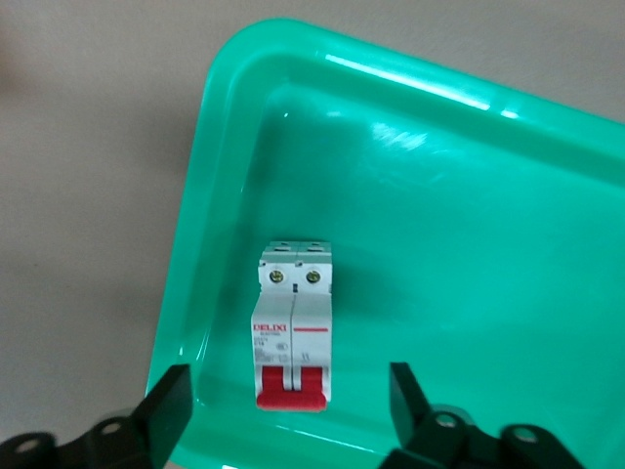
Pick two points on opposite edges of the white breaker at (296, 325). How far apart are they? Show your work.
Real size ≈ 3.6 cm
Edge pixels: (251, 325), (331, 326)
Apparent size = √((331 - 251)² + (326 - 325)²) = 80 px
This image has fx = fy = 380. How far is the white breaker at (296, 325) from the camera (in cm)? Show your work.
Depth = focal length × real size / apparent size = 380 × 3.6 / 80 = 17.1 cm
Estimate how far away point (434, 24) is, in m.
0.189
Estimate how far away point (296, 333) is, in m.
0.168
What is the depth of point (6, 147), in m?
0.215
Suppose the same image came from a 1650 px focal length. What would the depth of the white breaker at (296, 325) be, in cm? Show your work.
Depth = focal length × real size / apparent size = 1650 × 3.6 / 80 = 74.2 cm
